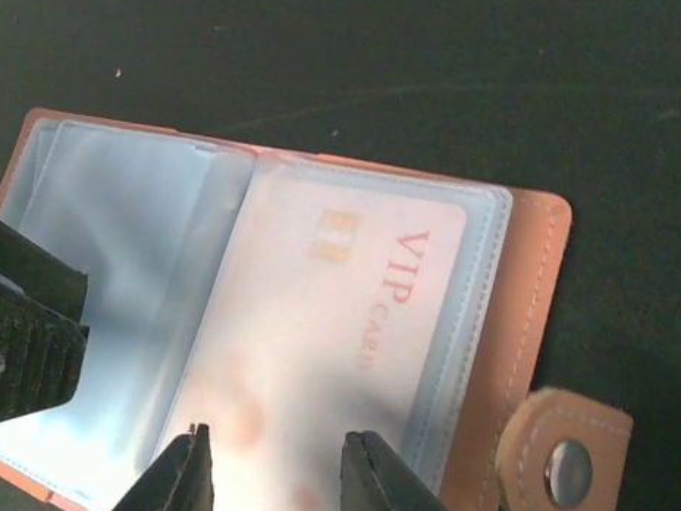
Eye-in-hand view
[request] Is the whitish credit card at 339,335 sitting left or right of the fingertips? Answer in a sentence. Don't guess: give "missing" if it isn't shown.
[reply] To center on the whitish credit card at 339,335, the arm must translate right.
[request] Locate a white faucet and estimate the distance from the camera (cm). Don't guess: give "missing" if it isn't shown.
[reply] missing
